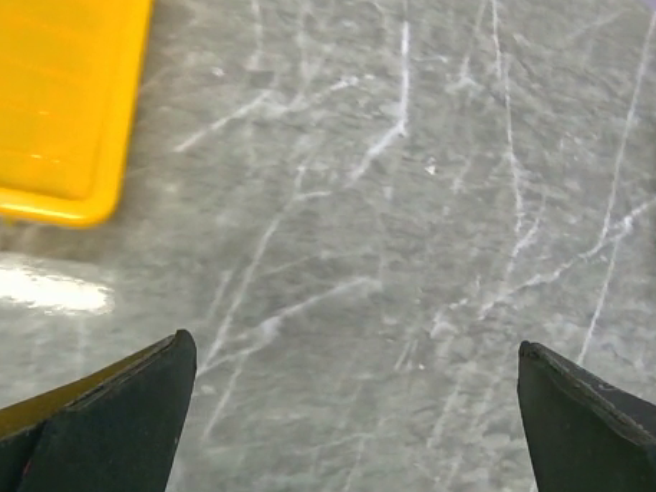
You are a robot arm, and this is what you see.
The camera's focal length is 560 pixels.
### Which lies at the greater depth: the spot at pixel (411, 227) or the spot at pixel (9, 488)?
spot at pixel (411, 227)

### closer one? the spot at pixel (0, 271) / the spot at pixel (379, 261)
spot at pixel (0, 271)

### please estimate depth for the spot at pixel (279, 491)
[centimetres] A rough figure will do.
36

